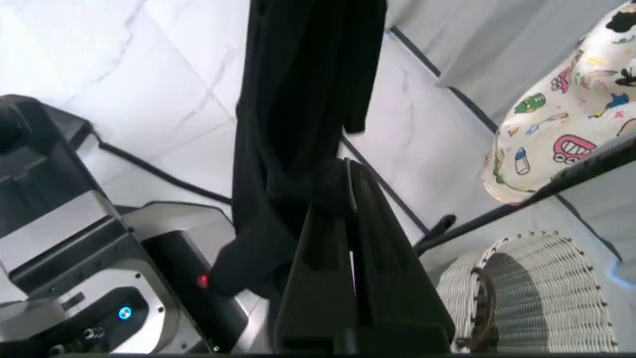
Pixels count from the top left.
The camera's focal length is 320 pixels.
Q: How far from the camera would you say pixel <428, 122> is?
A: The estimated depth of pixel <428, 122> from the camera is 1.335 meters.
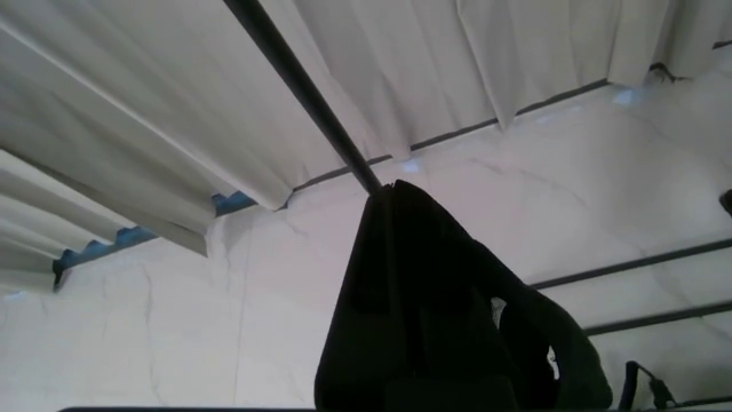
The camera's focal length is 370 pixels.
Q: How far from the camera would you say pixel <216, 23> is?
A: The estimated depth of pixel <216, 23> from the camera is 0.950 meters.
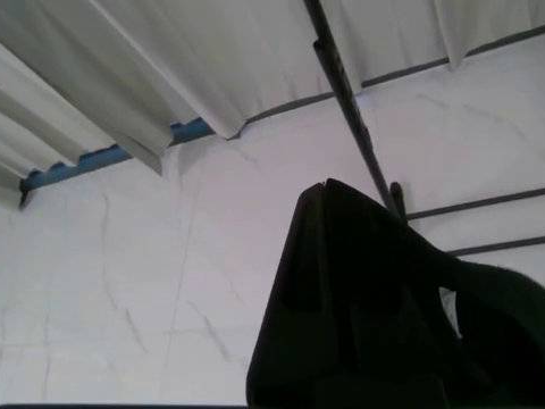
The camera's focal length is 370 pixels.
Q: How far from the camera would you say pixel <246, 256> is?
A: The estimated depth of pixel <246, 256> from the camera is 1.319 meters.
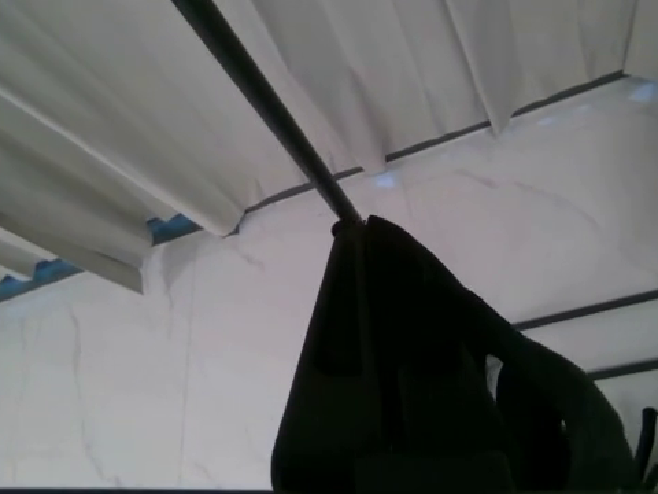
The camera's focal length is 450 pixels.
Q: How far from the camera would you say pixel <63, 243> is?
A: The estimated depth of pixel <63, 243> from the camera is 1.381 meters.
